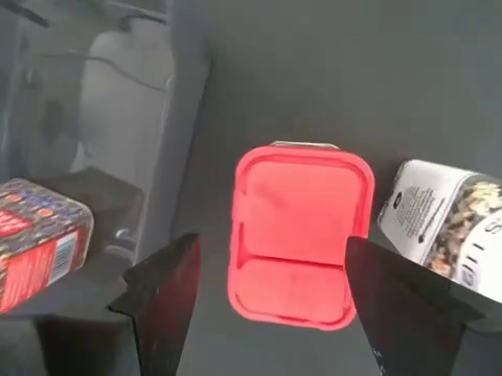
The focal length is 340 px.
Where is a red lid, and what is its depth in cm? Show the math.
Location: (303, 186)
Endpoints: (288, 324), (308, 148)
Apparent size = √((308 - 288)² + (324 - 148)²) = 177 px
True size ≈ 6.4 cm
Distance = focal length · true size / apparent size = 340 · 6.4 / 177 = 12.3 cm
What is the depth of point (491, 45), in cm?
16.9
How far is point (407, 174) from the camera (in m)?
0.17
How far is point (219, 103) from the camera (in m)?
0.20
